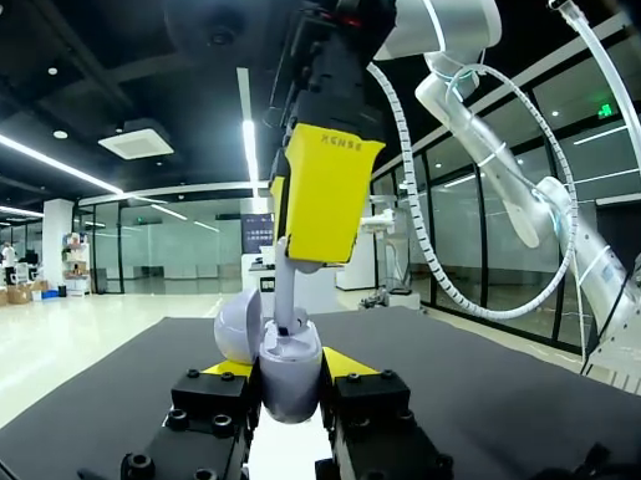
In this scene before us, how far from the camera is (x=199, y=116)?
2.990 metres

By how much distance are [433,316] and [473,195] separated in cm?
154.5

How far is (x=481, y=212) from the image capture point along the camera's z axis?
263.3cm

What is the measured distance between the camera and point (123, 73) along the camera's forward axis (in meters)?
1.777

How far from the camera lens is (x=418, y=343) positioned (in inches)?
16.30

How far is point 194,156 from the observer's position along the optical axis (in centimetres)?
403.9

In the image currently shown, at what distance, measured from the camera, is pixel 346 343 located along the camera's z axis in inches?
17.57

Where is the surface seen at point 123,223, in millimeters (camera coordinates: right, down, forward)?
(-4095, -405, 4371)

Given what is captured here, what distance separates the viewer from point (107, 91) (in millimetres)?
1906

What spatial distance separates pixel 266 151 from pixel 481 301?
156.24 inches

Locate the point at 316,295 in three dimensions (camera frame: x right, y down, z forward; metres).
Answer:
(-0.035, 0.557, 2.605)

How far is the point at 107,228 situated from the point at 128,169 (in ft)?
4.854

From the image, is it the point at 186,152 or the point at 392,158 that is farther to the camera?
the point at 392,158

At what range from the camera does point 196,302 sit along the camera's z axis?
381.2 cm

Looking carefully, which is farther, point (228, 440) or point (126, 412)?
point (126, 412)

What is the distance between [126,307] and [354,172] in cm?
456.0

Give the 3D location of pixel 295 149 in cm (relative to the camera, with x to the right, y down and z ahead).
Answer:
(-0.7, -2.6, 7.2)

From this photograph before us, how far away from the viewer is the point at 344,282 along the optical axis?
464.5 centimetres

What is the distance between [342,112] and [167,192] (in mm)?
5542

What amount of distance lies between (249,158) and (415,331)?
4132 mm

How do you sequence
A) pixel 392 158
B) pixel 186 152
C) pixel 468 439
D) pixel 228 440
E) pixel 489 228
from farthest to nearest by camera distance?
pixel 392 158 → pixel 186 152 → pixel 489 228 → pixel 468 439 → pixel 228 440

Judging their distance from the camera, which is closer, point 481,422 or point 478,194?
point 481,422

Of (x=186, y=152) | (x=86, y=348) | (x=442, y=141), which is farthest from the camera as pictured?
(x=186, y=152)
